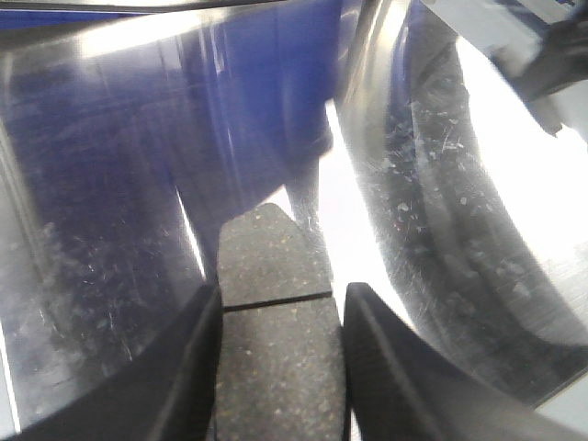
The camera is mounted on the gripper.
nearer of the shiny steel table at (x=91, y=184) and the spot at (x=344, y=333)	the spot at (x=344, y=333)
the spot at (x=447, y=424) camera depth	6.2 cm
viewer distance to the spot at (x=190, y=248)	35.3 cm
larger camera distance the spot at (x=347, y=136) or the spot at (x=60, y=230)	the spot at (x=347, y=136)
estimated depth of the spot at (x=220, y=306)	11.8 cm
